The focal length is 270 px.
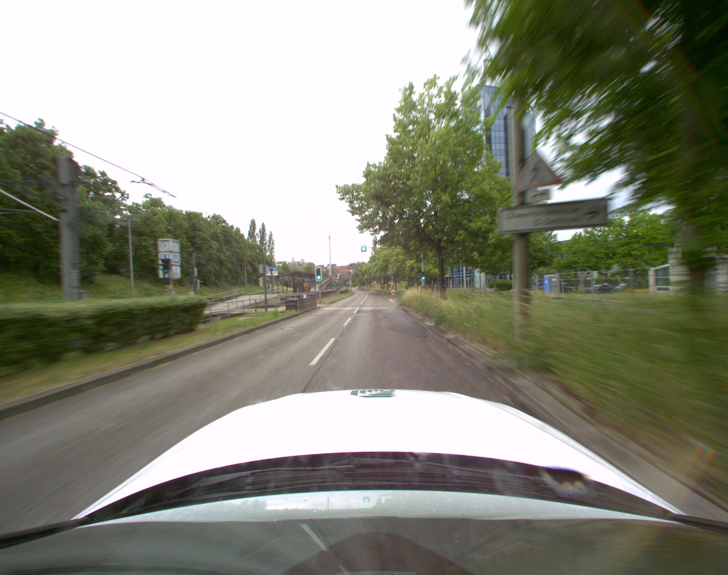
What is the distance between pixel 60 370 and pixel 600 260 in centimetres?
4692

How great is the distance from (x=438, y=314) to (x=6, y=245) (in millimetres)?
37617

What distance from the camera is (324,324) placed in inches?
484

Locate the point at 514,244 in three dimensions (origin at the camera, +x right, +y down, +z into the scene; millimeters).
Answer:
(6334, -1800, 11889)

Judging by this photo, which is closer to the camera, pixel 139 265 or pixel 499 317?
pixel 499 317

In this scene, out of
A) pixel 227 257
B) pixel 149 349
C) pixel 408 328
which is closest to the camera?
pixel 149 349

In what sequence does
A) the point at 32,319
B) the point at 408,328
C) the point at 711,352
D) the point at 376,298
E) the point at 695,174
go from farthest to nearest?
the point at 376,298 > the point at 408,328 > the point at 32,319 > the point at 695,174 > the point at 711,352

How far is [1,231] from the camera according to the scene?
2319 cm

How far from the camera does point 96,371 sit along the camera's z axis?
4982 mm

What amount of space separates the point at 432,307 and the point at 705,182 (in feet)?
25.5

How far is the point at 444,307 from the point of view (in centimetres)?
955

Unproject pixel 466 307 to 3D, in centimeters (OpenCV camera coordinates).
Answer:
(302, 68, 849)

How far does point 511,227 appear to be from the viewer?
522 centimetres

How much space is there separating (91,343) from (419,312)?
1059 centimetres

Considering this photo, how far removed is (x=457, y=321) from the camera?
24.6 feet

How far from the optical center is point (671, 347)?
270 cm

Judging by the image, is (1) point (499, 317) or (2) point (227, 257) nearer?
(1) point (499, 317)

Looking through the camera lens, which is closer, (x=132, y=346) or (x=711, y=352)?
(x=711, y=352)

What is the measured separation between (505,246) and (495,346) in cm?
765

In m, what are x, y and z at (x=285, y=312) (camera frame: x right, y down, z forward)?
(-5.33, 1.66, 17.32)

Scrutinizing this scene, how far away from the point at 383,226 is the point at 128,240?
143 feet

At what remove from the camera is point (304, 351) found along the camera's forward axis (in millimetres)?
6896

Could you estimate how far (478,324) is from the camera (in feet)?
22.3
